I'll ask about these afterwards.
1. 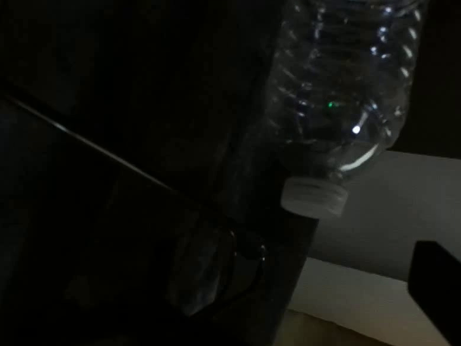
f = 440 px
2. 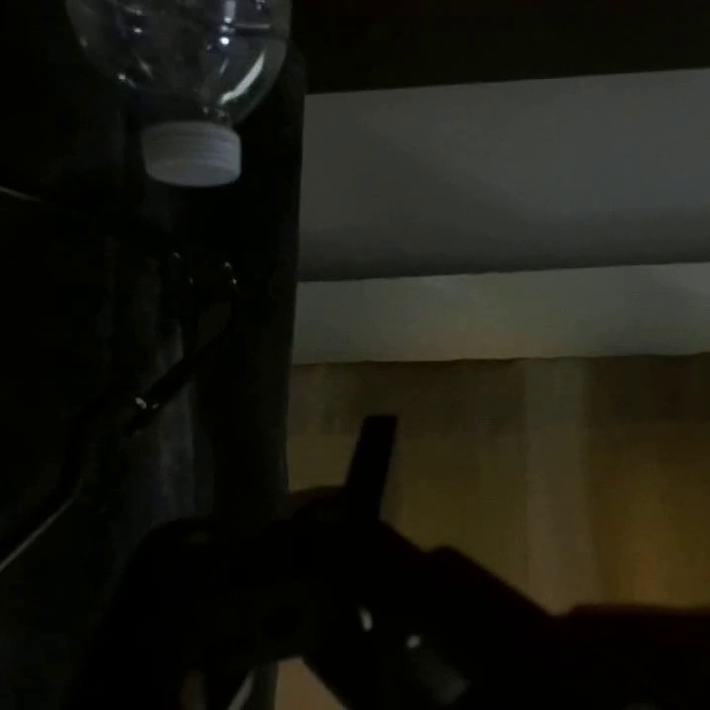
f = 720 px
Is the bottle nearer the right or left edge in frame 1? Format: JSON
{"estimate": "right"}
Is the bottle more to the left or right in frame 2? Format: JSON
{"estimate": "left"}
